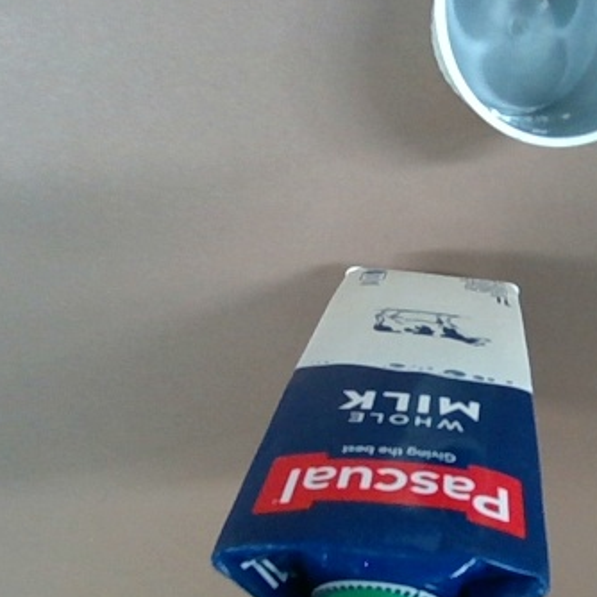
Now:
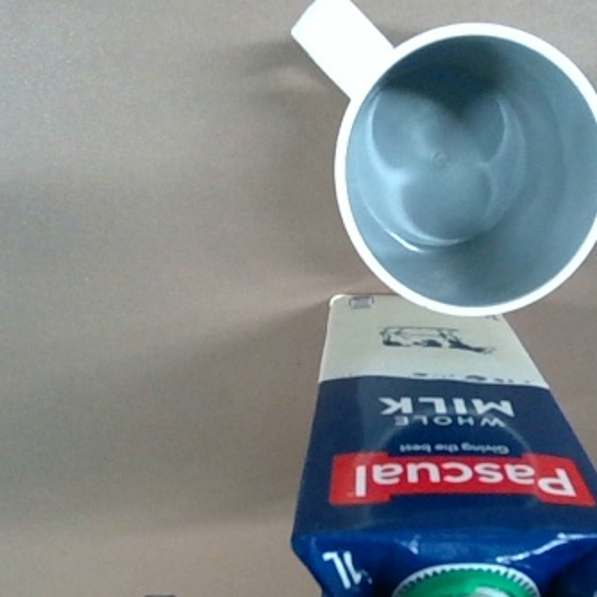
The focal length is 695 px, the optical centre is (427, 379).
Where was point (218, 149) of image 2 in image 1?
[310, 27]
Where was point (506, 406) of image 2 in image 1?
moved
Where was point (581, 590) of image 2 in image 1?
moved
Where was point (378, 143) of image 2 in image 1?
[459, 13]
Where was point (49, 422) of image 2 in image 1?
[161, 299]
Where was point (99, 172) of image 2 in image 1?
[202, 55]
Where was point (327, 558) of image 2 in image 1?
moved
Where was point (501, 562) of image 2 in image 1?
moved
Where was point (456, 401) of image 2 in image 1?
moved
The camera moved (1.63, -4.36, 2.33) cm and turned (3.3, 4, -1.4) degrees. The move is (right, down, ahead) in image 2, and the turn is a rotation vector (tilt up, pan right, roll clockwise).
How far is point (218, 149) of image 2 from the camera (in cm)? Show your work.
Match in image 1: (310, 27)
Lens distortion: small
Corrected for the turn = (310, 27) rotated by (-3.3, -4, 1.4) degrees = (271, 68)
Shift in y = 68 - 149 = -81 px
Pixels from centre = 68 - 379 = -311 px
Depth = (focal length · move down - pixels from centre · move ahead) / shift = (695 · (-4.36) - (-311) · 2.33) / (-81) = (-3030.2 - (-724.63)) / (-81) = -2305.57 / (-81) = 28.5 cm
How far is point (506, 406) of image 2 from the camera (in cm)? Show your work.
Match in image 1: it moved, so can't triangulate
Estimated depth ≈ 18.5 cm
